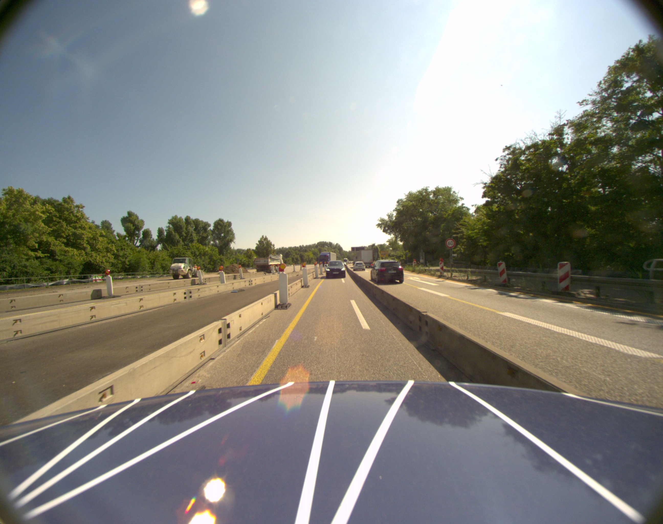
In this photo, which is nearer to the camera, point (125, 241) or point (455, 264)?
point (455, 264)

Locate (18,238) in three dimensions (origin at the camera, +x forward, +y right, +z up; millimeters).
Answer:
(19797, -26776, 2193)

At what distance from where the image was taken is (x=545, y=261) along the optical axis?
51.0 ft

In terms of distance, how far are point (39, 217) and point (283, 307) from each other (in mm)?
26311

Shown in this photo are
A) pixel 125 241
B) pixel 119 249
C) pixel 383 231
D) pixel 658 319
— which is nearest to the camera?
pixel 658 319

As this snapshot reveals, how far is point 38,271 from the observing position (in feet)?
69.5

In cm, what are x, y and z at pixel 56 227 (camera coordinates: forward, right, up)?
(2637, -3125, 425)

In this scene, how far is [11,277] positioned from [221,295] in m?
22.0

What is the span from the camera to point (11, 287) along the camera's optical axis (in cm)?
1880

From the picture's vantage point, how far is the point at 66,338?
584cm

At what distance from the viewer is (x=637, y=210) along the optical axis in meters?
9.58

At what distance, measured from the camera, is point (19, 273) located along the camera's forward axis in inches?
788

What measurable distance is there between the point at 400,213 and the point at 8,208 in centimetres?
5694

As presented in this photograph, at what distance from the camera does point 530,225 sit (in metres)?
15.1

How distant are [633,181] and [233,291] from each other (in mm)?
19384

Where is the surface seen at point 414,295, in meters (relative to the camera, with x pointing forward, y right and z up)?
(10.87, 3.80, -1.46)

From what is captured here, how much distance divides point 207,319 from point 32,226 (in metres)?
24.5

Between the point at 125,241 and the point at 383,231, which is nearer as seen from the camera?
the point at 125,241

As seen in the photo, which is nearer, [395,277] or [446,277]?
[395,277]

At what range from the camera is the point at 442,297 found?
10288 millimetres

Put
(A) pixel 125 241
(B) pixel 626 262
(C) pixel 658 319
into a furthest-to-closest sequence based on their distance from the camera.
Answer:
(A) pixel 125 241 → (B) pixel 626 262 → (C) pixel 658 319

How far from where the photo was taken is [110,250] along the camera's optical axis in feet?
99.0

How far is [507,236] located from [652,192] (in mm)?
8599
